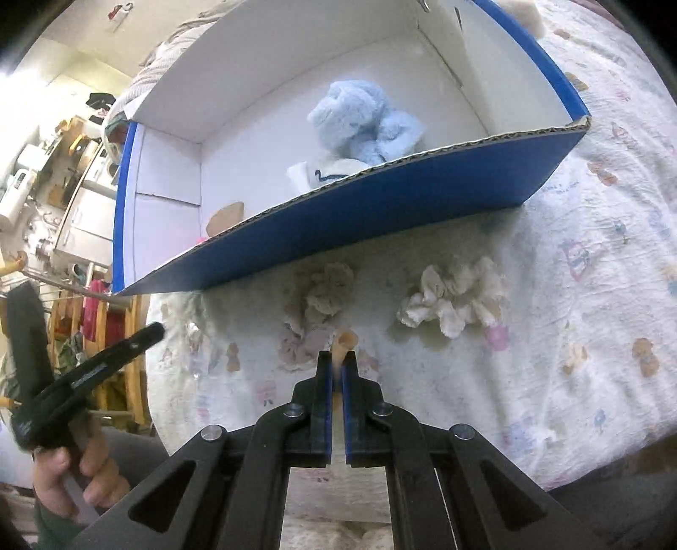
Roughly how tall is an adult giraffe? An adult giraffe is roughly 4 to 6 metres tall.
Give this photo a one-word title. Tidying
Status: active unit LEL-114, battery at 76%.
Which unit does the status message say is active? The active unit is LEL-114.
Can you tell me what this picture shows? My gripper is holding a small tan object over a patterned cloth with crumpled pale items on it, next to an open cardboard container with a fluffy item inside, while a hand holds a black device at the left.
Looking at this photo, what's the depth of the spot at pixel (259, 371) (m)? 0.21
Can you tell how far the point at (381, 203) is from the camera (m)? 0.10
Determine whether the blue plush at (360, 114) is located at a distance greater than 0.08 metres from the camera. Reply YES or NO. YES
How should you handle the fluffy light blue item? Pinch it gently and lift slowly.
